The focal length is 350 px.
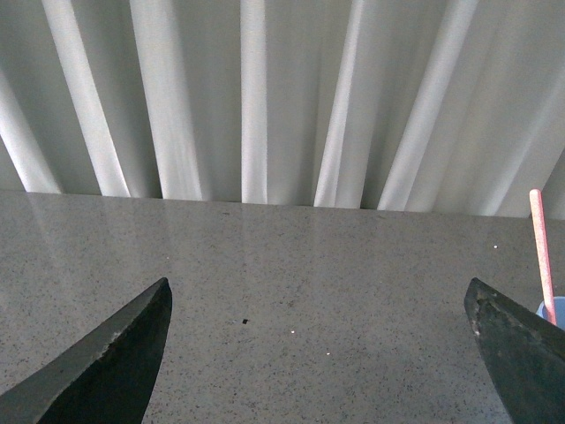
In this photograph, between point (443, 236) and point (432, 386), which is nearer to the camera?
point (432, 386)

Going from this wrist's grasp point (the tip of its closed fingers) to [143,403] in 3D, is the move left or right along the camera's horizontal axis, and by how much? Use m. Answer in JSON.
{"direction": "left", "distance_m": 0.042}

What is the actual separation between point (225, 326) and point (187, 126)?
0.330 meters

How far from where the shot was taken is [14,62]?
0.553 metres

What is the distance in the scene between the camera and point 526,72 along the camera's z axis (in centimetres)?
51.8

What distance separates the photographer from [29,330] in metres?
0.406

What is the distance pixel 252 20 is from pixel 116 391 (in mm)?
507

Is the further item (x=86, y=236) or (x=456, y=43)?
(x=86, y=236)

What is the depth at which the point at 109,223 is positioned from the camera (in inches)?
23.66

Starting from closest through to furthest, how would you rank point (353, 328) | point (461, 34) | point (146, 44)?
point (353, 328), point (461, 34), point (146, 44)

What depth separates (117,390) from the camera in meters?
0.072

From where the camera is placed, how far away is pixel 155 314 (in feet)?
0.286

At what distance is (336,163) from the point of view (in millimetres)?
598

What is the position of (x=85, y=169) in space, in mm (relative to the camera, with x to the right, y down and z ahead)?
(-377, -92, 668)

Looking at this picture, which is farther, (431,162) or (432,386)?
(431,162)

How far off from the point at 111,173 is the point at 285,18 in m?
0.399

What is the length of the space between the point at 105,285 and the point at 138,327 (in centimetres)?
44.9

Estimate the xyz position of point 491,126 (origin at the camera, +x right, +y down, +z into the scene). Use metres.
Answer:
(0.342, -0.148, 0.572)

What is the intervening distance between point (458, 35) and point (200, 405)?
0.547m

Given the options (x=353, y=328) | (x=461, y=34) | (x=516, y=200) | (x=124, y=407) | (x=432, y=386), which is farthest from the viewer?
(x=516, y=200)

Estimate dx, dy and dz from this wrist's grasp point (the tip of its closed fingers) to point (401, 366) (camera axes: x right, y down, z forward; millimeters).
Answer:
(120, 140, 277)

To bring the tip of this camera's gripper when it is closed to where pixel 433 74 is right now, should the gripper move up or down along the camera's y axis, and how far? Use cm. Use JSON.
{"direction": "up", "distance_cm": 22.7}

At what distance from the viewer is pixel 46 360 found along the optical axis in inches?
14.67

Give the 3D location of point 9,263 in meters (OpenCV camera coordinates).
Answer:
(-0.395, 0.067, 0.505)

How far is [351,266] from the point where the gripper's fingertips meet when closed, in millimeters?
430

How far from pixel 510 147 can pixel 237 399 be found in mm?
569

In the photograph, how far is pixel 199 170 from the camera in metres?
0.627
